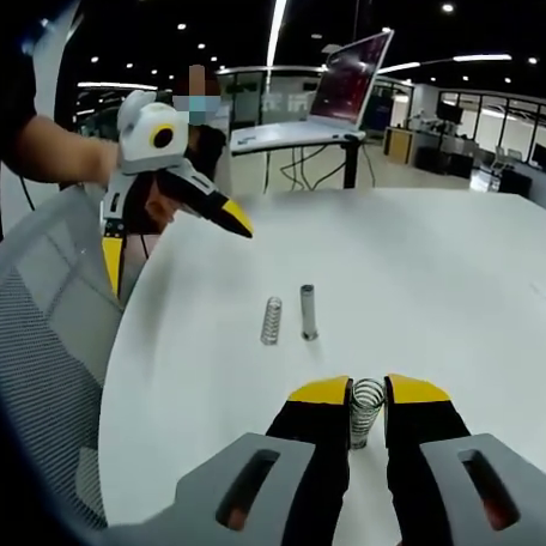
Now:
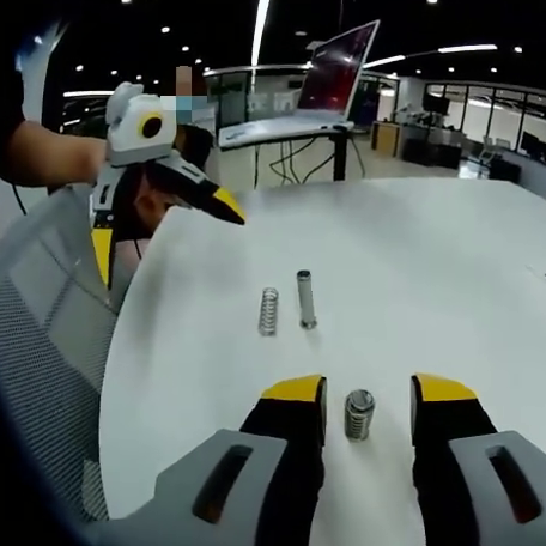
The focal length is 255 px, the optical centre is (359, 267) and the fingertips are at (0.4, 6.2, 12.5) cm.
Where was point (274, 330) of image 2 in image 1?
[276, 339]
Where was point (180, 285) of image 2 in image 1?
[185, 292]
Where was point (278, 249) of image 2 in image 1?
[284, 258]
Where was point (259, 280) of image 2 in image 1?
[264, 289]
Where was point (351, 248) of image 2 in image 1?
[356, 260]
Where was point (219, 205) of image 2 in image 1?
[228, 217]
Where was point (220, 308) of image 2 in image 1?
[225, 316]
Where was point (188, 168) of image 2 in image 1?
[198, 178]
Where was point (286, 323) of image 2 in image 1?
[288, 333]
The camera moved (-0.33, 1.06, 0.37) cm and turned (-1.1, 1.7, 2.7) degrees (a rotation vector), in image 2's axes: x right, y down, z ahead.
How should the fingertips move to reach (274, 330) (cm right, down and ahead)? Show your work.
Same point in image 1: (276, 339)
Lens distortion: small
Corrected for the turn = (276, 339) rotated by (1.1, -1.7, -2.7) degrees = (271, 338)
Shift in y = 338 - 330 = 8 px, too small to triangulate
Depth by eye ≈ 22.0 cm
Right of the camera ≈ -7.8 cm
Down from the camera ≈ 5.8 cm
From the fingertips = (right, down, depth) - fingertips = (-7.8, 5.8, 22.0) - (0.4, 6.2, 12.5) = (-8.2, -0.4, 9.5) cm
Between the fingers? no
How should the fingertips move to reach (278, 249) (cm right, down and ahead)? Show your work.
Same point in image 1: (284, 258)
Lens distortion: small
Corrected for the turn = (284, 258) rotated by (1.1, -1.7, -2.7) degrees = (275, 257)
Shift in y = 257 - 249 = 8 px, too small to triangulate
Depth by eye ≈ 33.7 cm
Right of the camera ≈ -11.1 cm
Down from the camera ≈ -2.5 cm
From the fingertips = (right, down, depth) - fingertips = (-11.1, -2.5, 33.7) - (0.4, 6.2, 12.5) = (-11.5, -8.7, 21.2) cm
Between the fingers? no
